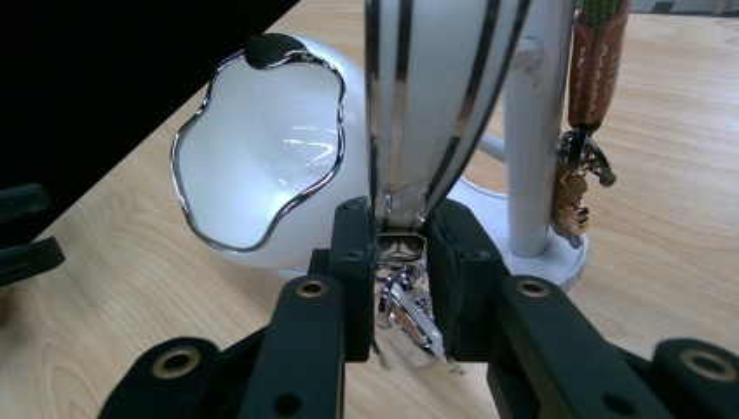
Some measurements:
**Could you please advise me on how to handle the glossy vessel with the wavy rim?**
Grip it gently and avoid knocking it.

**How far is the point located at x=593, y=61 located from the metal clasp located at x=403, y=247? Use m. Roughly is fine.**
0.07

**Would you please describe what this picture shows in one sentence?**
A dark gripper holds a white and silver striped strap with a shiny metal clasp, near a glossy white vessel with a wavy silver rim and a white stand with a brown strap hanging on it, all above a light wooden table.

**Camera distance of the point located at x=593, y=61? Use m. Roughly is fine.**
0.10

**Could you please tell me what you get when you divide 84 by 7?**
Dividing 84 by 7 gives 12.

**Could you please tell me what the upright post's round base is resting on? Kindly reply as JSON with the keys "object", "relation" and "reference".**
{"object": "round base of the upright post", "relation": "on", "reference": "wooden table"}

